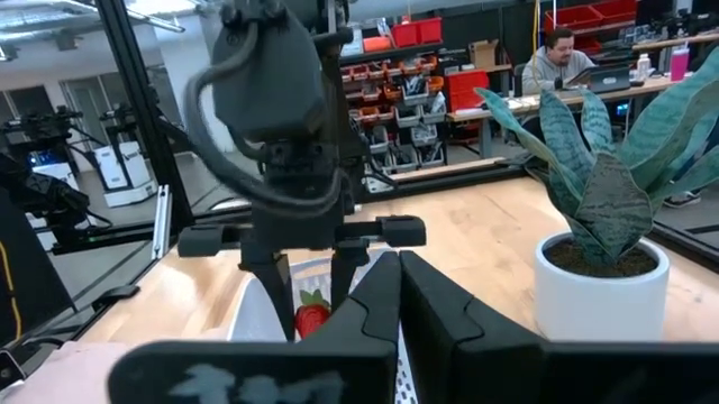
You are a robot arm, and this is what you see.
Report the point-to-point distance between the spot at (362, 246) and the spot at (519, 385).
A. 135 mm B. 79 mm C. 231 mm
C
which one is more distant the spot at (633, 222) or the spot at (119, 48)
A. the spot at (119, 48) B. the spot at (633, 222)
A
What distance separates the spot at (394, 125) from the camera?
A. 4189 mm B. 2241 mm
B
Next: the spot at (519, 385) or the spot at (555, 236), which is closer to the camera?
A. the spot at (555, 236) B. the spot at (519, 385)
B
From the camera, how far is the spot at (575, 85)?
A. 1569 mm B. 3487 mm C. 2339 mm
C
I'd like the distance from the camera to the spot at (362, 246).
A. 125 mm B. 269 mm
B
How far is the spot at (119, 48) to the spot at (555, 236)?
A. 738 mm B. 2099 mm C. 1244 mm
A
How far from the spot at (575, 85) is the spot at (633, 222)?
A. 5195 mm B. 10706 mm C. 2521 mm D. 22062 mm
C
